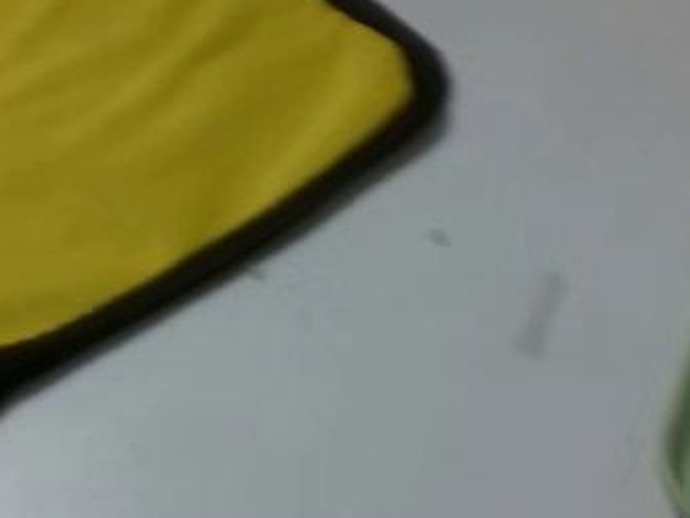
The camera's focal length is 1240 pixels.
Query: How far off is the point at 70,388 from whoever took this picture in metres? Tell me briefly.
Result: 0.435 meters from the camera.
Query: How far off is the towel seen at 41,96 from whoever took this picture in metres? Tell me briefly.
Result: 0.512 meters from the camera.
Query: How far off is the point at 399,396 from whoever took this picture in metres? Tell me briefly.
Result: 0.430 meters from the camera.
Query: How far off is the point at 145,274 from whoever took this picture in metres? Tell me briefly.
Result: 0.455 meters from the camera.
